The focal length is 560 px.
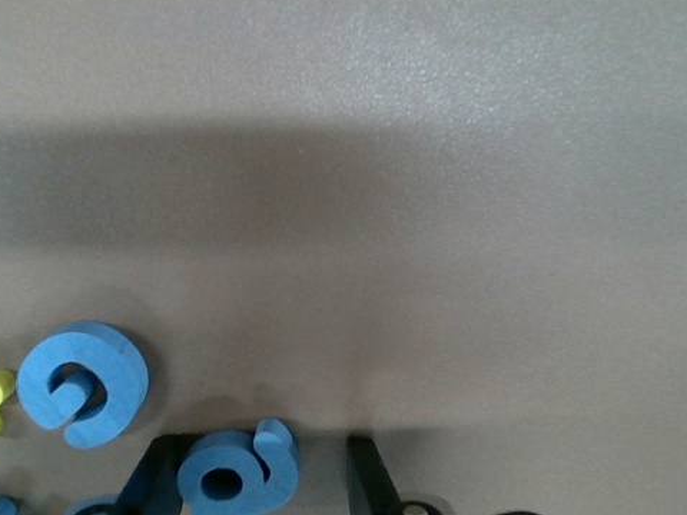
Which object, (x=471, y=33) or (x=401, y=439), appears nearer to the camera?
(x=471, y=33)

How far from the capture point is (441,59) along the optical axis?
0.431 feet

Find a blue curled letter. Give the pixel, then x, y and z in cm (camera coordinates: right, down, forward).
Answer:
(239, 471), at (-2.7, 5.7, 14.3)

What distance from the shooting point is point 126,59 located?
127mm

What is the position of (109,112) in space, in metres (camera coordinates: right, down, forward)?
(-0.056, -0.035, 0.129)

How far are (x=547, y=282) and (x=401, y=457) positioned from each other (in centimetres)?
6.1

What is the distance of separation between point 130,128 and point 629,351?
0.139 m

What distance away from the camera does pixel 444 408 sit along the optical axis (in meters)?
0.150

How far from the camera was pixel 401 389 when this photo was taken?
5.85 inches

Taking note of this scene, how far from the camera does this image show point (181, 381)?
0.476ft

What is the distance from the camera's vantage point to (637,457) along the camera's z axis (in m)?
0.157

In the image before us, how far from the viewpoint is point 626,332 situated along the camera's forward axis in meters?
0.149

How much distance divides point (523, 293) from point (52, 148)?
0.404 feet

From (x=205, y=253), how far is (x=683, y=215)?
0.120 metres

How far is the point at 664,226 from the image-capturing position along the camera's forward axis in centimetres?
14.3

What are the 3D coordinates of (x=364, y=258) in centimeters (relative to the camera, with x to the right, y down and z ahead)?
(0.5, 0.0, 14.1)
